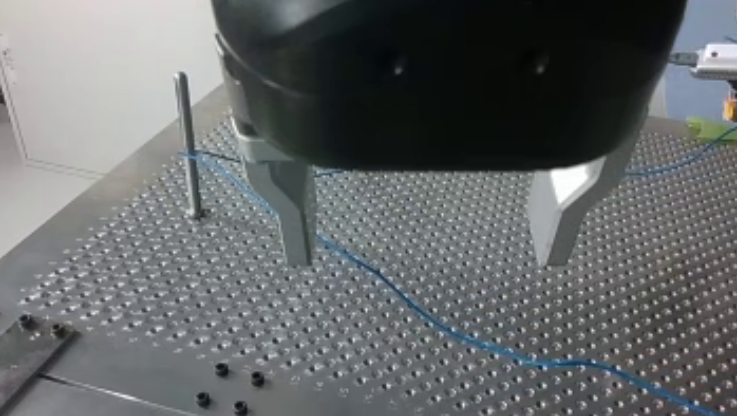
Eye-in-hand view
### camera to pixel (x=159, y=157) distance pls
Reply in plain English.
In this image, the depth of pixel (x=159, y=157) is roughly 784 mm.

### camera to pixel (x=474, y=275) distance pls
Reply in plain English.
In this image, the depth of pixel (x=474, y=275) is roughly 628 mm.

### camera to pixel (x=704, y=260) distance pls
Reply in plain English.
In this image, the depth of pixel (x=704, y=260) is roughly 675 mm.

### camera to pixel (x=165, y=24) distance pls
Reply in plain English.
In this image, the depth of pixel (x=165, y=24) is roughly 1635 mm.

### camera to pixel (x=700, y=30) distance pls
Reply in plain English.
In this image, the depth of pixel (x=700, y=30) is roughly 1236 mm.

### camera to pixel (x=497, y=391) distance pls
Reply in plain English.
In this image, the depth of pixel (x=497, y=391) is roughly 507 mm.

